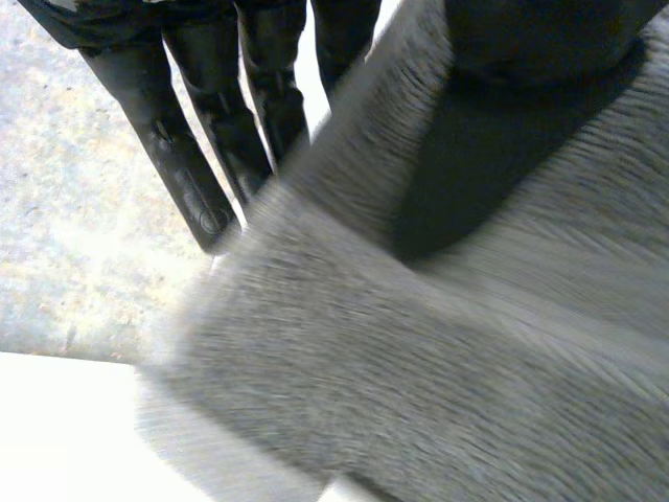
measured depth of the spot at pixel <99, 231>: 479 mm
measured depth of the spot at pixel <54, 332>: 487 mm
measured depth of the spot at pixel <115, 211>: 480 mm
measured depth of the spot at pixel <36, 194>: 440 mm
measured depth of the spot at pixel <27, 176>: 432 mm
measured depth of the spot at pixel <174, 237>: 519 mm
